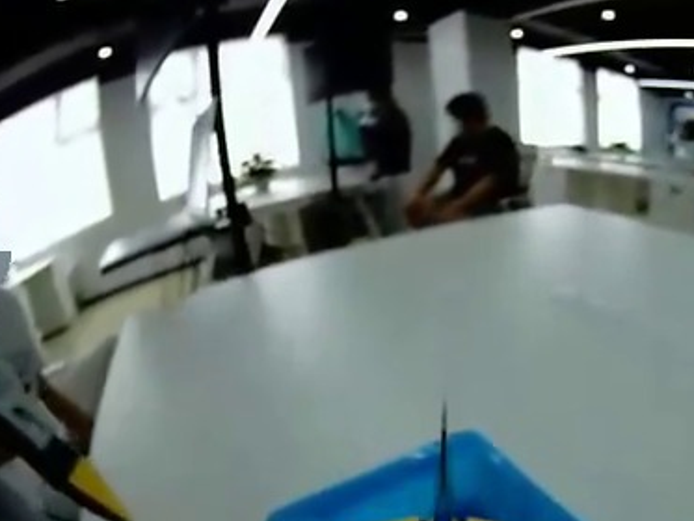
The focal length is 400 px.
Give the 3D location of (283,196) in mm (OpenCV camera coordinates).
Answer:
(-382, -382, 2305)

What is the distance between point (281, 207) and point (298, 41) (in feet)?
8.988

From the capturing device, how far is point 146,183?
3.830 m

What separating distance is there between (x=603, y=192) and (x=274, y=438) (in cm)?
310.7

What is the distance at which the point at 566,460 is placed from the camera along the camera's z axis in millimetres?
210

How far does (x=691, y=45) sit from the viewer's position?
9.169ft

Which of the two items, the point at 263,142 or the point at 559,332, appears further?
the point at 263,142

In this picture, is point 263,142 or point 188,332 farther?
point 263,142

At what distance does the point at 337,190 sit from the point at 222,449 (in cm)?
170.8

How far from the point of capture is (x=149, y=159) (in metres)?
3.793

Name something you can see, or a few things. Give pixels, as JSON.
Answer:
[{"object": "tweezers", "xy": [443, 473]}]

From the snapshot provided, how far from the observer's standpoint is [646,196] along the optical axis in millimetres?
2172

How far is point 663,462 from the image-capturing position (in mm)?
177

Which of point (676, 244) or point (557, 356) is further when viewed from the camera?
point (676, 244)

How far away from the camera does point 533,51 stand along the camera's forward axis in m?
4.257

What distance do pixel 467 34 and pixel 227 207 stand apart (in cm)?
361.9

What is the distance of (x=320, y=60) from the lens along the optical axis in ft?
5.900

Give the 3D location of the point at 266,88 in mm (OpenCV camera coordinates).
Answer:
(-931, -1853, 3925)
